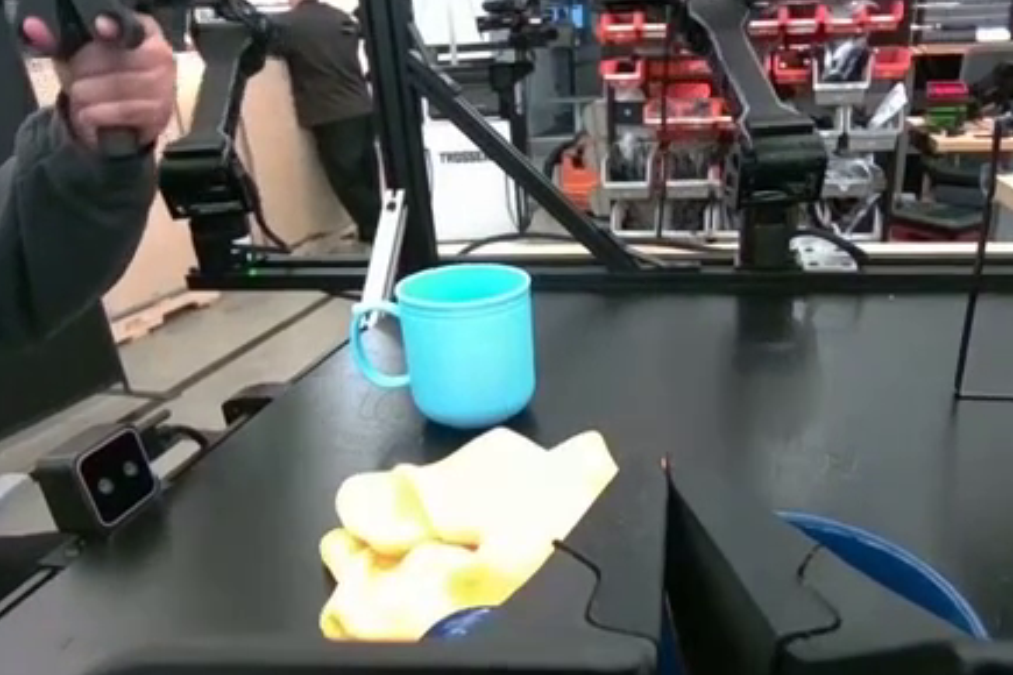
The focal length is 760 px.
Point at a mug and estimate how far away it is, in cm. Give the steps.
Location: (459, 396)
Edge pixels: (438, 267), (445, 423)
Size in the image = sqrt((445 - 438)**2 + (423 - 267)**2) = 156 px
True size ~ 10.7 cm
Depth = focal length * true size / size in the image = 760 * 10.7 / 156 = 52.1 cm
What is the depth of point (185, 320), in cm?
366.8
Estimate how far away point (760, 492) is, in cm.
41.9
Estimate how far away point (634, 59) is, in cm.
247.9
